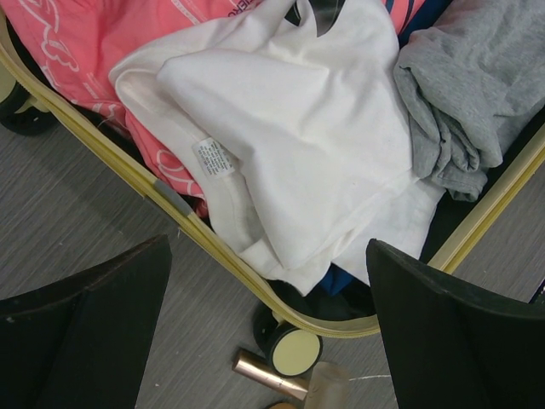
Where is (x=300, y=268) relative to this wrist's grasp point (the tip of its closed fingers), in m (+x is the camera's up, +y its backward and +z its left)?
(-0.028, -0.093, -0.022)

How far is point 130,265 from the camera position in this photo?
0.107 m

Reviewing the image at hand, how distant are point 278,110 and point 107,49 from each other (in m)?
0.146

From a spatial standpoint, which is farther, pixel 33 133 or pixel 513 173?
pixel 33 133

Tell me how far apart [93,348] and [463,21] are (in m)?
0.306

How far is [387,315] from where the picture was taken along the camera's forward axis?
4.79 inches

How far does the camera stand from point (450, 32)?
0.248m

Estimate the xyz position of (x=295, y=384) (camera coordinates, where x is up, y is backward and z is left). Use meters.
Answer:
(-0.179, -0.333, -0.023)

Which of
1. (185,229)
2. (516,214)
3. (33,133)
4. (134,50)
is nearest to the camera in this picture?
(185,229)

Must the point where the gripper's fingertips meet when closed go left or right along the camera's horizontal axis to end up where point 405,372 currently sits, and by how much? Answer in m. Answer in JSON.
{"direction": "right", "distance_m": 0.045}

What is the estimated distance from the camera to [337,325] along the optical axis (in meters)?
0.254

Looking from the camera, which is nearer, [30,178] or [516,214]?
[30,178]

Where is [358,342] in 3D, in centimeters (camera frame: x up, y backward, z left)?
(-14.9, -36.2, -9.3)

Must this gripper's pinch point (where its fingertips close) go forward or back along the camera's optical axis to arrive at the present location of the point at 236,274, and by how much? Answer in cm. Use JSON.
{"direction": "forward", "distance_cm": 7.8}

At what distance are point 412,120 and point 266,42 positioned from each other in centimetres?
12.9

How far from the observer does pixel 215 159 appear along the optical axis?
0.237 m

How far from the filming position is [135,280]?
0.111 m

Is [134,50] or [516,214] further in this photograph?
[516,214]

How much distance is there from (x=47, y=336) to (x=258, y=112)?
0.641ft

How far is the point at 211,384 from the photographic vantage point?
336mm

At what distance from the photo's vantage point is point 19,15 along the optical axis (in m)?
0.222

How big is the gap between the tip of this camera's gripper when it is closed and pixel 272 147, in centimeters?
9.4

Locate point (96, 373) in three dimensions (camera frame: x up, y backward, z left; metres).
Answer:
(-0.044, -0.087, 0.046)

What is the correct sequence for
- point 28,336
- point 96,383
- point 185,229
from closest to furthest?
point 28,336, point 96,383, point 185,229

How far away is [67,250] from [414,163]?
1.070 feet

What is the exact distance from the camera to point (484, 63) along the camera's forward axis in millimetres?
274

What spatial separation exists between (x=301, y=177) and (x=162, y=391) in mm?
258
